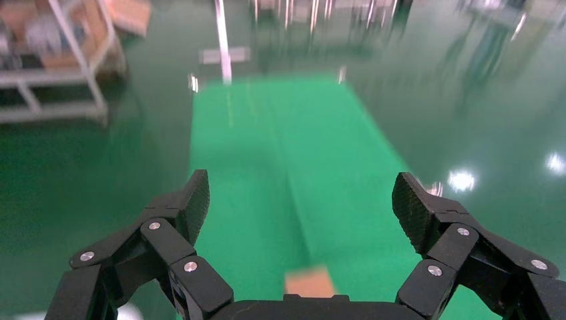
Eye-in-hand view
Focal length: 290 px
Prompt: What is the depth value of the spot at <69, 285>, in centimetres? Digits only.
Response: 7.6

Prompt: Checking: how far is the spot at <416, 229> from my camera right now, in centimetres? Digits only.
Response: 12.2

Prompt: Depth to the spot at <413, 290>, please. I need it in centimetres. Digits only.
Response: 7.4

